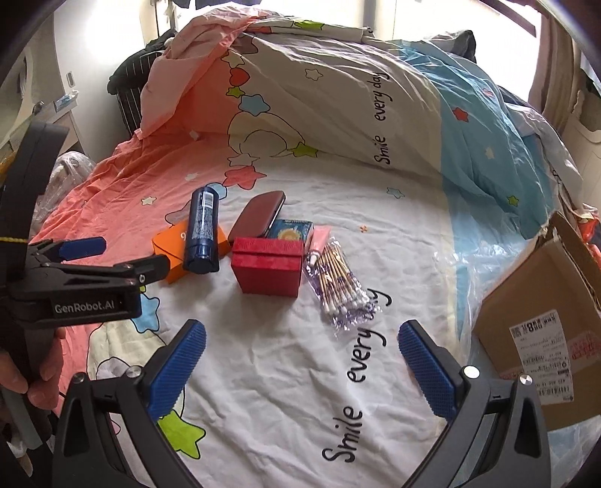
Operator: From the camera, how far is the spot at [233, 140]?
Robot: 48.9 centimetres
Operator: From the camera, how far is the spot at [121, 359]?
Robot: 20.3 centimetres
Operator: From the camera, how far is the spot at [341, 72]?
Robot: 33.1 centimetres
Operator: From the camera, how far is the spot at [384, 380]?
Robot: 20.8 centimetres
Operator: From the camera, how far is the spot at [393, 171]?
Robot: 42.7 centimetres
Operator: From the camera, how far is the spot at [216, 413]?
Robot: 18.4 centimetres
